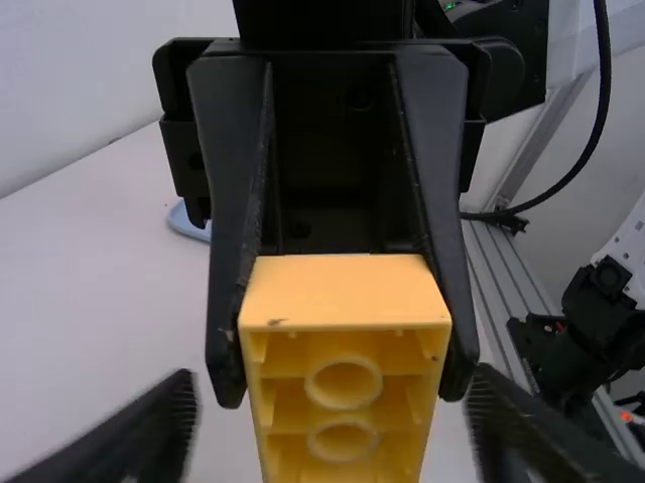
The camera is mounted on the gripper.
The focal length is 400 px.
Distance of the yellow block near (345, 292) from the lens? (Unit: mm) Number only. 66
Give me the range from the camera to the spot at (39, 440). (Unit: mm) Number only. 286
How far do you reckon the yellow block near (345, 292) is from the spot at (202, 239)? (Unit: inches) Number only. 19.8
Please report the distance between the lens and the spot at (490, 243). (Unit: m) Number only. 0.771
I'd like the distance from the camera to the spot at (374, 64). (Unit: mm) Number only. 106
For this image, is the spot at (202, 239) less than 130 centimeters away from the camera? Yes.
